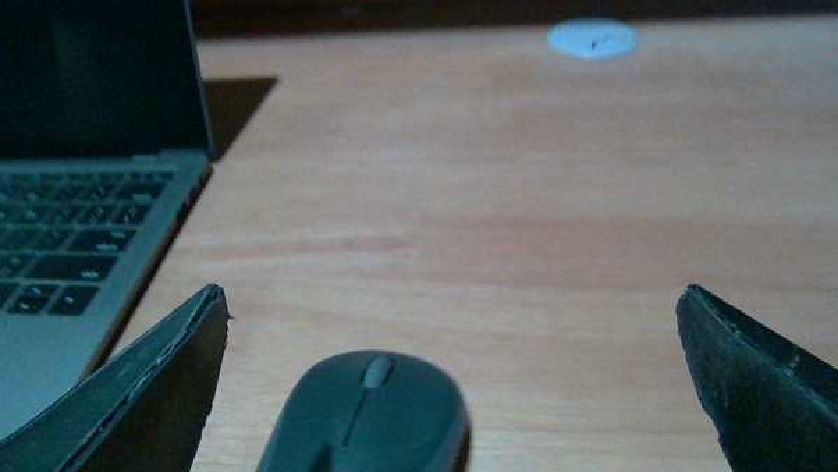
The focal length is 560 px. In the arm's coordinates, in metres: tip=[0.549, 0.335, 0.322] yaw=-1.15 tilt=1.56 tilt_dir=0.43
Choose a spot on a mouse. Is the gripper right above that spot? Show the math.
Mouse: at (362, 435)
Where the gripper would land: below the picture
Offset right in the picture ≈ -0.025 m
Offset up in the picture ≈ 0.019 m
Picture right, in the arm's axes = (cos(yaw), sin(yaw)) = (cos(-1.15), sin(-1.15)) = (0.408, -0.913)
Picture up, in the arm's axes = (-sin(yaw), cos(yaw)) = (0.913, 0.408)
Move = offset right · picture right + offset up · picture up = -0.025 · (0.408, -0.913) + 0.019 · (0.913, 0.408) = (0.007, 0.031) m
Goal = tip + move = (0.549, 0.335) + (0.007, 0.031) = (0.556, 0.366) m
Length of the move = √(0.007² + 0.031²) = 0.032 m
Lined up (within 0.02 m)? 0.032 ≥ 0.02, so no
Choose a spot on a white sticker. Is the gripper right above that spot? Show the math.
White sticker: at (593, 38)
Where the gripper would land: below the picture
Offset right in the picture ≈ 0.135 m
Offset up in the picture ≈ 0.363 m
Picture right, in the arm's axes = (cos(yaw), sin(yaw)) = (cos(-1.15), sin(-1.15)) = (0.408, -0.913)
Picture up, in the arm's axes = (-sin(yaw), cos(yaw)) = (0.913, 0.408)
Move = offset right · picture right + offset up · picture up = 0.135 · (0.408, -0.913) + 0.363 · (0.913, 0.408) = (0.386, 0.025) m
Goal = tip + move = (0.549, 0.335) + (0.386, 0.025) = (0.935, 0.360) m
Length of the move = √(0.386² + 0.025²) = 0.387 m
Lined up (within 0.02 m)? 0.387 ≥ 0.02, so no
